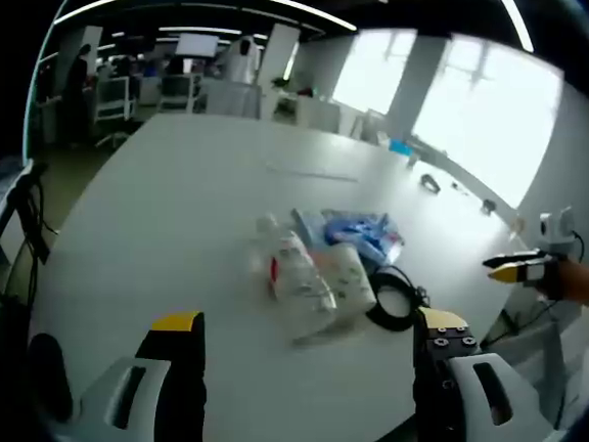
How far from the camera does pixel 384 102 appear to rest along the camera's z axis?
289.9cm

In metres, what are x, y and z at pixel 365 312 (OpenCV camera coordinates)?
(0.097, 0.126, 0.269)

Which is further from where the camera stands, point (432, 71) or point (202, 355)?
point (432, 71)

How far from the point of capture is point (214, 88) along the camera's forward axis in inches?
48.70

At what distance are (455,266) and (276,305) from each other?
455 millimetres

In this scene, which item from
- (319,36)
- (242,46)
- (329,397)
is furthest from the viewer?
(319,36)

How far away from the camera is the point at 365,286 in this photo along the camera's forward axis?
238 millimetres

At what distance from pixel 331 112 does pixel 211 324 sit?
183.0 cm

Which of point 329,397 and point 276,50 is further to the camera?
point 276,50

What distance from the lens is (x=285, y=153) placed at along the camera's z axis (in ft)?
2.246

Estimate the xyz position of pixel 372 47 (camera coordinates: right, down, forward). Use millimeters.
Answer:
(1396, -3190, 2861)

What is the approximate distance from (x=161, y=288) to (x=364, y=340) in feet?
0.851

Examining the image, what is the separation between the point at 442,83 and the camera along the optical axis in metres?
1.957

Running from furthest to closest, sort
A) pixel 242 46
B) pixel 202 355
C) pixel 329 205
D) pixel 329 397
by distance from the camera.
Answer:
1. pixel 242 46
2. pixel 329 205
3. pixel 329 397
4. pixel 202 355

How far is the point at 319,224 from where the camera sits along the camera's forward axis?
395 mm

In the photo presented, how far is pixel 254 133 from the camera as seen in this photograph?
2.603 feet

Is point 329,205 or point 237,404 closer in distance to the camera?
point 237,404

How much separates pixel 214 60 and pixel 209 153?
9.591 feet

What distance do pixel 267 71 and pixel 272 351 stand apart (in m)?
5.729

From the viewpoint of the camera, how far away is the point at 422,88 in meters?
2.228

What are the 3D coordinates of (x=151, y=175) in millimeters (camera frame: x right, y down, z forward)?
(-313, -99, 396)

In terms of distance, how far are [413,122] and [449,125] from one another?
56.1cm

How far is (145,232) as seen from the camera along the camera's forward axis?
0.274 m
